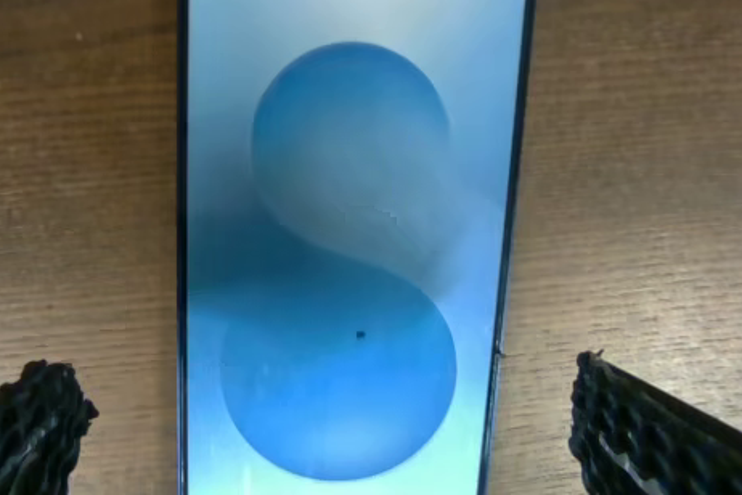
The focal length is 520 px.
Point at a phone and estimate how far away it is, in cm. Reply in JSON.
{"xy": [354, 50], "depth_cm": 11.3}
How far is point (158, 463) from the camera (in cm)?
13.3
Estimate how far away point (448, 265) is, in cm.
12.2
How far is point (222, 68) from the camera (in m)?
0.11
